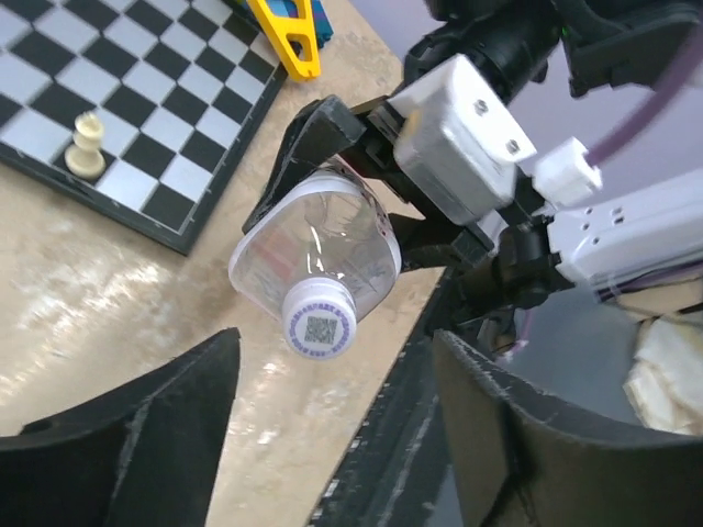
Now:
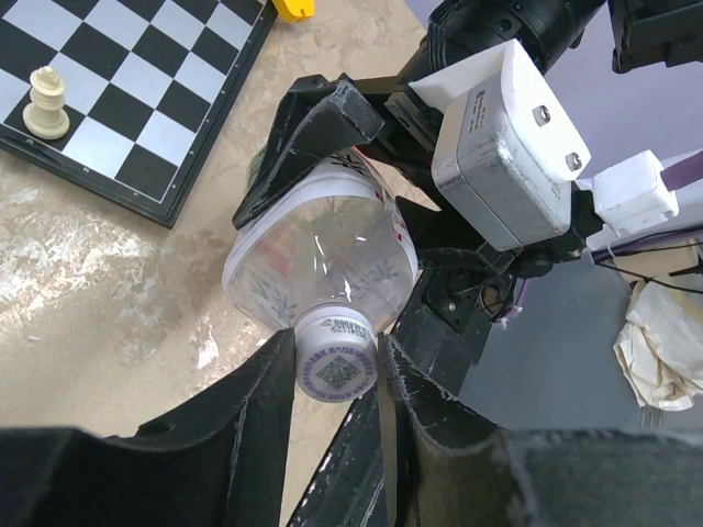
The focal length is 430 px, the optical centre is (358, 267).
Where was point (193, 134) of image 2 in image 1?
[210, 175]
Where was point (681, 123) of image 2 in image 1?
[667, 164]
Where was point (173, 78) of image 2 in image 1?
[194, 127]
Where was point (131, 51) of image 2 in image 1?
[159, 105]
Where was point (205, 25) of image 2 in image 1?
[224, 84]
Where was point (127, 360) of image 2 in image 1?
hidden
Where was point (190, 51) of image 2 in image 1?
[210, 105]
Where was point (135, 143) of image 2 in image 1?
[159, 182]
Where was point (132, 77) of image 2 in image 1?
[160, 126]
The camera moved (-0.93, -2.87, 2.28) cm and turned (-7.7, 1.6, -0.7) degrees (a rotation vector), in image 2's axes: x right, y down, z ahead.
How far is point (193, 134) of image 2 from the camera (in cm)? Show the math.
Match in image 1: (210, 175)
Lens distortion: small
Without the rotation = (210, 175) rotated by (7.7, -1.6, 0.7) degrees = (192, 109)
Shift in y = 109 - 134 = -25 px
Pixels from centre = 109 - 267 = -158 px
Depth = (focal length · move down - pixels from centre · move ahead) / shift = (430 · (-2.87) - (-158) · 2.28) / (-25) = (-1234.1 - (-360.24)) / (-25) = -873.86 / (-25) = 35.0 cm
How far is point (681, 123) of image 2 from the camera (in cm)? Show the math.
Match in image 1: (667, 164)
Lens distortion: small
Without the rotation = (667, 164) rotated by (7.7, -1.6, 0.7) degrees = (663, 107)
Shift in x = 663 - 681 = -18 px
Pixels from centre = 663 - 358 = 305 px
Depth = (focal length · move right - pixels from centre · move ahead) / shift = (430 · (-0.93) - 305 · 2.28) / (-18) = (-399.9 - 695.4) / (-18) = -1095.3 / (-18) = 60.8 cm
